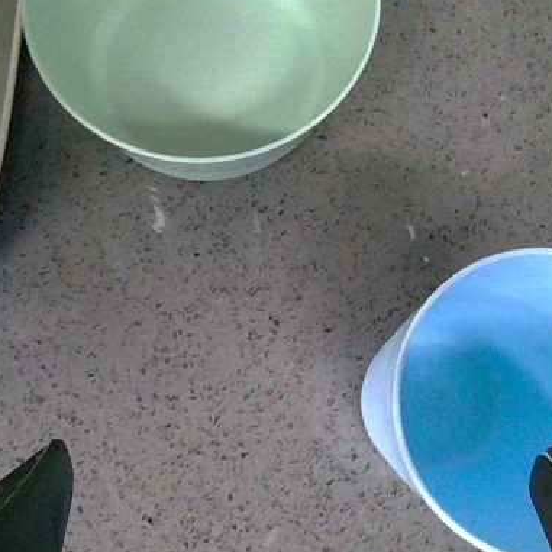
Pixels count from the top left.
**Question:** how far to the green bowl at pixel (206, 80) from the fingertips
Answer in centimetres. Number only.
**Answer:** 17.7

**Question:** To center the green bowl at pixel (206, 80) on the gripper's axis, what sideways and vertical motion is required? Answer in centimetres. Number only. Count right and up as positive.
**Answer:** [-2.4, 4.6]

